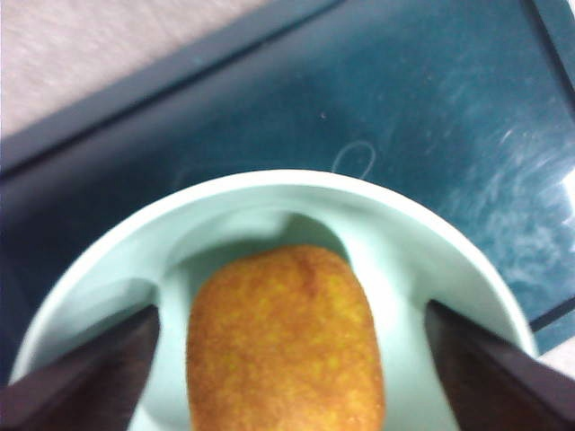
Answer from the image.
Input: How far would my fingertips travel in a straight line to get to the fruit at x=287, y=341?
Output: About 2.3 cm.
